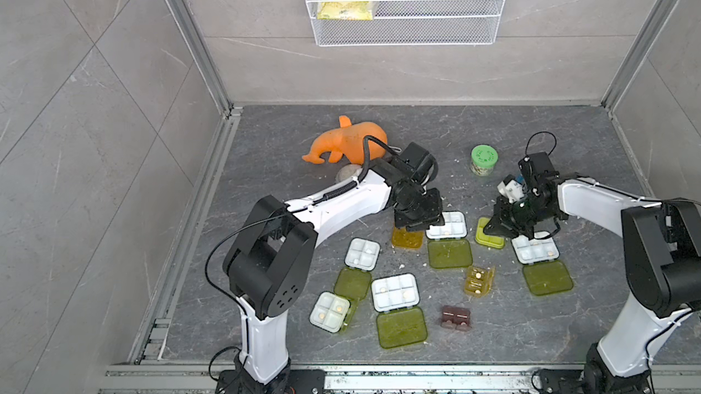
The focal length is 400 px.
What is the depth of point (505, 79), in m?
1.194
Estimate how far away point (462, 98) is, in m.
1.269
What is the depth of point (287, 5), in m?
1.011
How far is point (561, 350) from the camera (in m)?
0.801
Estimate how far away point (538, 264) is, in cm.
91.1
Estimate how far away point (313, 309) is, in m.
0.841
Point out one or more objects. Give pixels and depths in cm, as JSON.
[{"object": "small yellow clear pillbox", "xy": [479, 278], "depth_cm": 88.7}, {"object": "green lidded jar", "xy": [483, 158], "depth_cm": 104.3}, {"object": "front left small pillbox", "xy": [329, 310], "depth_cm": 83.3}, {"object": "left green four-cell pillbox", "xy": [360, 257], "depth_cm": 91.1}, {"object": "dark red small pillbox", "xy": [454, 316], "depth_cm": 83.7}, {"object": "front green six-cell pillbox", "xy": [402, 321], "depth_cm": 83.5}]
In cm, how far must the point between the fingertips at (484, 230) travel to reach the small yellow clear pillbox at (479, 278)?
11.0
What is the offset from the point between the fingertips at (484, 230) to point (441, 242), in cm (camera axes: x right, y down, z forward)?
-9.8, 2.8, 0.2
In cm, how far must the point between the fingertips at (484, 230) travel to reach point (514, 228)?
10.4
